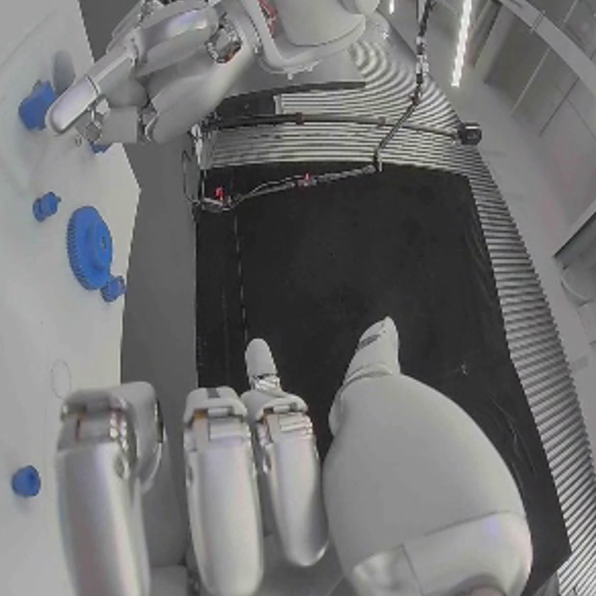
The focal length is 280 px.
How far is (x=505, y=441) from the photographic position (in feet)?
2.836

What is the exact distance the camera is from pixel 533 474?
31.81 inches

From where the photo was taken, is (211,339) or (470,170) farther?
(470,170)

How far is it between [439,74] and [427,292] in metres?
2.288

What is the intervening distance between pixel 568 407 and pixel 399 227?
51.12 inches

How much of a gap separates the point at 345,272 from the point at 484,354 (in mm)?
678

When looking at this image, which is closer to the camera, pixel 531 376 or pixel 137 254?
pixel 137 254

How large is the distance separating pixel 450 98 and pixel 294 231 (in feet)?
6.659

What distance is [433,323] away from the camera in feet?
3.350

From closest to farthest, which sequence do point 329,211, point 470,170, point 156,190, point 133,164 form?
point 133,164, point 156,190, point 329,211, point 470,170

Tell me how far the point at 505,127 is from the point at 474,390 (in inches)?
90.38

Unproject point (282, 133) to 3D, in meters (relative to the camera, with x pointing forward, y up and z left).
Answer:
(1.214, 0.604, 0.083)

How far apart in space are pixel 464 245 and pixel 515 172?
120.5cm

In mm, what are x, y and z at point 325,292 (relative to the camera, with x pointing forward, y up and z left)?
(1013, 16, -100)

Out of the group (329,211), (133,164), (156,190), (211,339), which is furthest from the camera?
(329,211)

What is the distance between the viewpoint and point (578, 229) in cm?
127.2

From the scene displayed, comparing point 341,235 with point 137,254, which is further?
point 341,235

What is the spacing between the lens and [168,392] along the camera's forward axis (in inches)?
16.17

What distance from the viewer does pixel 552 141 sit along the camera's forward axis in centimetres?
182.2

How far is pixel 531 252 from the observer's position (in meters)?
1.373

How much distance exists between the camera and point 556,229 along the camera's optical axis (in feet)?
5.043

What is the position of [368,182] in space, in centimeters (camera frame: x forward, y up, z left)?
(120.1, 42.7, -30.6)

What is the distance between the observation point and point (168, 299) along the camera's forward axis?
47.3 cm
